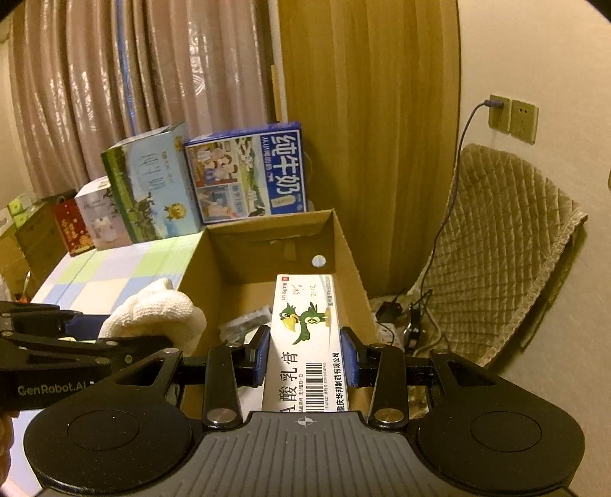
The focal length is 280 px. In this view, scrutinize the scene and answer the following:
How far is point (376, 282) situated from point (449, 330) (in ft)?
1.122

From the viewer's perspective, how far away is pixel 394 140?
0.718m

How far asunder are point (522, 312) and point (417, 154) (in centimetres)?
52.4

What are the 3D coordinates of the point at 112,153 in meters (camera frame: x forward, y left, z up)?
(0.529, 0.454, 0.261)

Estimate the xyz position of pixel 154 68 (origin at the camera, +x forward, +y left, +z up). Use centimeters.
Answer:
(110.5, 80.0, 104.3)

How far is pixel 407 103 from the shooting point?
2.148 ft

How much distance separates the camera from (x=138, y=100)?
3.818 ft

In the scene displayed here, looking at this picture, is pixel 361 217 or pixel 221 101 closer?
pixel 361 217

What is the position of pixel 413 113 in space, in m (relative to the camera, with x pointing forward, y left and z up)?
(0.674, -0.301, 0.417)

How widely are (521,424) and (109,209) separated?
0.821 metres

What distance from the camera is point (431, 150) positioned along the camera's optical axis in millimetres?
743

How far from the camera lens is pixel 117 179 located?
56.9 cm

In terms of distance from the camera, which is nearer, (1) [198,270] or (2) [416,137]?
(1) [198,270]

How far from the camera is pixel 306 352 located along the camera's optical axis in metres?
0.127

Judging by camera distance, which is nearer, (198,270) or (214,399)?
(214,399)

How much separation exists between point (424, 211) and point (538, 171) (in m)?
0.465

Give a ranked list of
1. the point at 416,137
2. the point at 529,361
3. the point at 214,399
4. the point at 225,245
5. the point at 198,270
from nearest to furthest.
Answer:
the point at 214,399
the point at 198,270
the point at 225,245
the point at 529,361
the point at 416,137

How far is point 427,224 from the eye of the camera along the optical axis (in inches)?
35.30

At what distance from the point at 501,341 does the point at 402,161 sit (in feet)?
1.807

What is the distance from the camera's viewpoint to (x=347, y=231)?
2.870ft

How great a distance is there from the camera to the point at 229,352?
0.303 feet

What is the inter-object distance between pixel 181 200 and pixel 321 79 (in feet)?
1.498

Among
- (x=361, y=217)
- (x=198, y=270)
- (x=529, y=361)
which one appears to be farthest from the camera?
(x=361, y=217)
